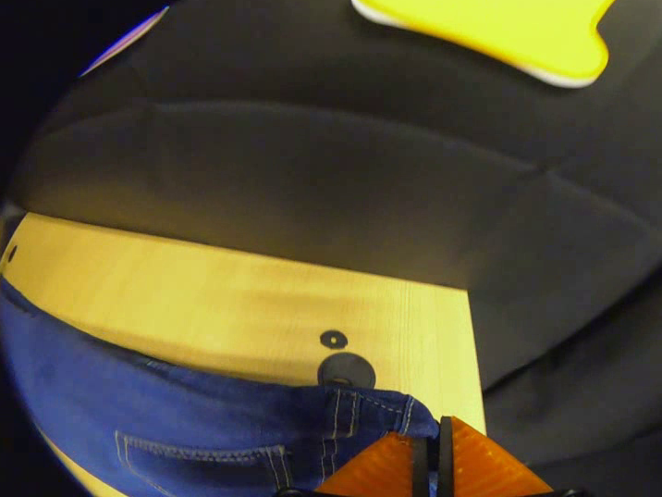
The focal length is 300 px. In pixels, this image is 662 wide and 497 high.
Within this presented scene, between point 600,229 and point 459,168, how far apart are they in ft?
0.57

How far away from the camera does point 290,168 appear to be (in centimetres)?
24.7

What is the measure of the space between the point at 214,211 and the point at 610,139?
37.9 centimetres

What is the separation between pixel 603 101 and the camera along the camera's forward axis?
0.11m

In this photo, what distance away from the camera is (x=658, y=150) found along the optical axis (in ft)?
0.36

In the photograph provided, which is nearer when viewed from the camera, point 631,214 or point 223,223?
point 631,214

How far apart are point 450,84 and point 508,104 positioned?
4.1 cm

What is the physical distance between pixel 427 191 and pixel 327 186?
3.44 inches

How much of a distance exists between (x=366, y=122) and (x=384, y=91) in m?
0.03

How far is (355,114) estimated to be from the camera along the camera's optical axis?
19.1 cm

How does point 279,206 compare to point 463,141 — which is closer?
point 463,141

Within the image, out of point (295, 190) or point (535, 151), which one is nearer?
point (535, 151)

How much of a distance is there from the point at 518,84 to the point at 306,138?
0.506ft

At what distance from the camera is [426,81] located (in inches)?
6.15

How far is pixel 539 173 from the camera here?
0.18 metres

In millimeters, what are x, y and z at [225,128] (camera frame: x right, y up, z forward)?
(-96, 112, 217)

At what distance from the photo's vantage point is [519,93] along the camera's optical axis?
13.9 centimetres

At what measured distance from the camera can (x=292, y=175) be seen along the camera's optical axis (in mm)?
254

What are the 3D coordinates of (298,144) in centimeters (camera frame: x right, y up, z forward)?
(-3.1, 9.2, 22.2)

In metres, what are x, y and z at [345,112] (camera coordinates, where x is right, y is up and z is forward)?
(0.002, 0.109, 0.191)

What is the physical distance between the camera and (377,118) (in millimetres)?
189
